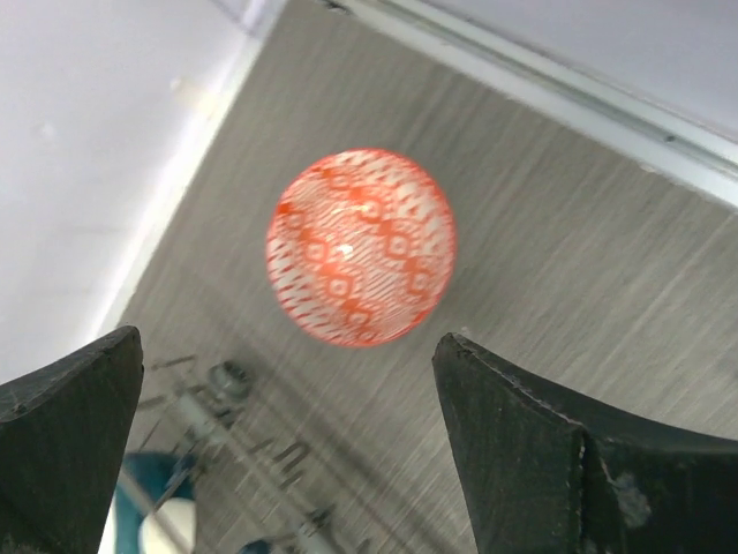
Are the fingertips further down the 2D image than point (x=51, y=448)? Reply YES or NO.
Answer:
NO
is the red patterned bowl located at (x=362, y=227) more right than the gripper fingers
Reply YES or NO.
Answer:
YES
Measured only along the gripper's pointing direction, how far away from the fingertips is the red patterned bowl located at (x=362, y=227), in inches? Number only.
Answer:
5.5
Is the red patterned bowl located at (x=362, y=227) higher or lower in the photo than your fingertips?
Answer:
higher
